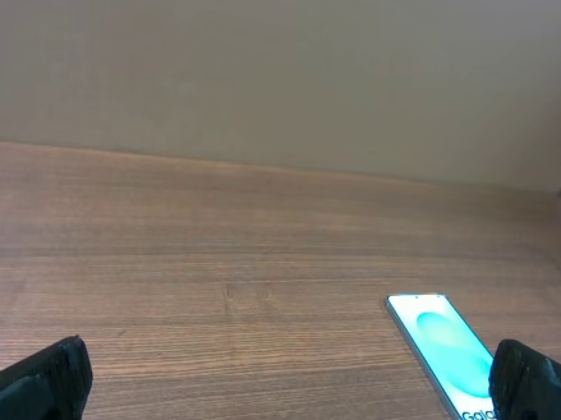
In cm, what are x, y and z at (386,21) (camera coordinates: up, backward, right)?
(26.5, -57.3, 14.9)

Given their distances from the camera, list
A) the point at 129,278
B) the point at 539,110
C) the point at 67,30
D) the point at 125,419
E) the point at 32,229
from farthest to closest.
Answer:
the point at 539,110 → the point at 67,30 → the point at 32,229 → the point at 129,278 → the point at 125,419

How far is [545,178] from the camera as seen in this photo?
2.569ft

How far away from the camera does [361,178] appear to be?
67.7cm

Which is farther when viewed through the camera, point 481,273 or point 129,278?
point 481,273

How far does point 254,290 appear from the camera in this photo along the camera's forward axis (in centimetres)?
38.7

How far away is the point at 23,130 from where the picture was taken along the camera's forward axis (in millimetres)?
555

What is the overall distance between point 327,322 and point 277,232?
14.5 cm

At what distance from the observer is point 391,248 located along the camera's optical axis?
0.50m

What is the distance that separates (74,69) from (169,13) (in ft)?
0.46

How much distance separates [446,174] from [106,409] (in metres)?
0.65

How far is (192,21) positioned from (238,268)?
327mm

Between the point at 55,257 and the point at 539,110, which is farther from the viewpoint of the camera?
the point at 539,110

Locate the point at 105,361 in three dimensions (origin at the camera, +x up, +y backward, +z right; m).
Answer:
(-0.106, -0.292, -0.122)

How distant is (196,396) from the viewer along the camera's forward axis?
0.28 m

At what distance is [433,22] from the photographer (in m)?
0.59

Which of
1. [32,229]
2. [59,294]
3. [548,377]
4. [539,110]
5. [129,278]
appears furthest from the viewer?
[539,110]

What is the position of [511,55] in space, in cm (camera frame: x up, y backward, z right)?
(24.5, -63.7, 36.7)

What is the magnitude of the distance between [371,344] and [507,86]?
536mm

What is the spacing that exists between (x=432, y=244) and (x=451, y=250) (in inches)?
1.00

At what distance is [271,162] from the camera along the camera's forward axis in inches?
25.65

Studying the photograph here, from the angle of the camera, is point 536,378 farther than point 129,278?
No

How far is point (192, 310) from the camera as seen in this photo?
0.35 m
